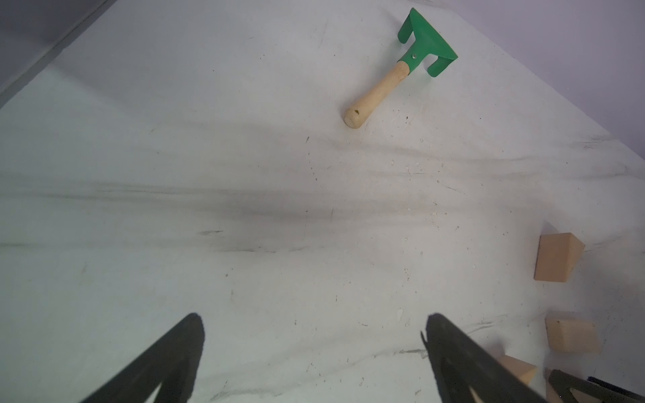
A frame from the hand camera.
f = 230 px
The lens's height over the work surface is 7.8 inches.
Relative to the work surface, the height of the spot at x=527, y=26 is 1.1 inches.
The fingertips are 3.8 inches off the work surface.
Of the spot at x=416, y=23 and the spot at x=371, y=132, the spot at x=416, y=23 is higher.
